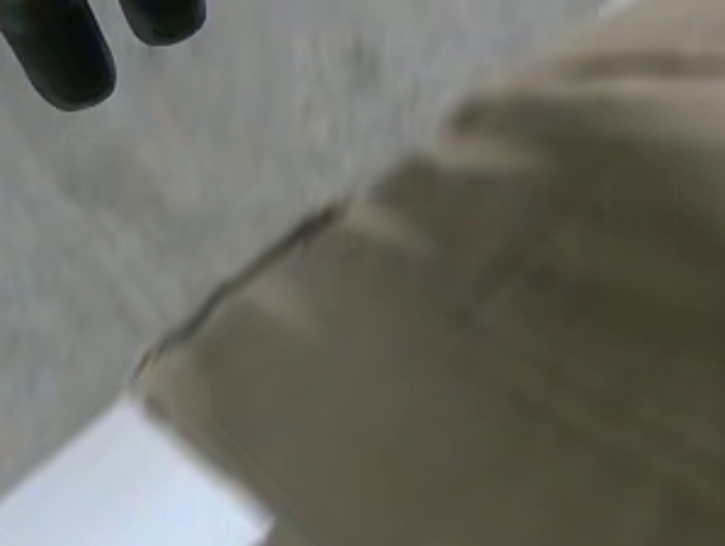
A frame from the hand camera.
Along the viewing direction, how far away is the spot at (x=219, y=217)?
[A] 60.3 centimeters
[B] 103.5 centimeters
[A]
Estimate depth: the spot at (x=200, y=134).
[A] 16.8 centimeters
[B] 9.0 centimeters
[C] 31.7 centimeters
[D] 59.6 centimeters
[D]
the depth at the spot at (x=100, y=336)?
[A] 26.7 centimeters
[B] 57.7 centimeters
[B]
